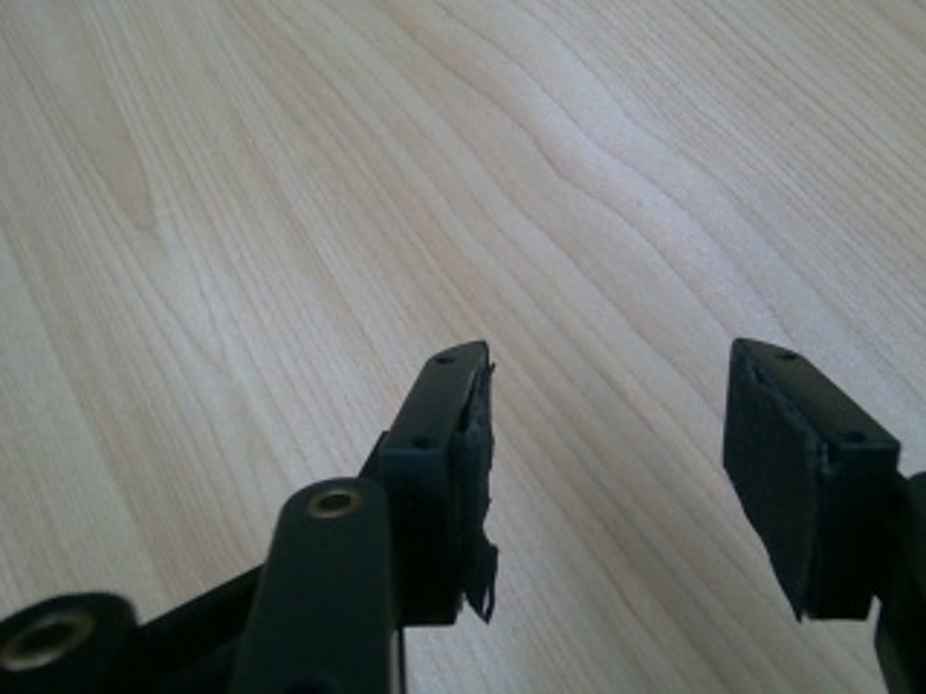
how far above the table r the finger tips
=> Around 4.7 centimeters
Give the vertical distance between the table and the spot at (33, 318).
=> Around 0.0 centimeters
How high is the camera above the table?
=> Around 15.7 centimeters
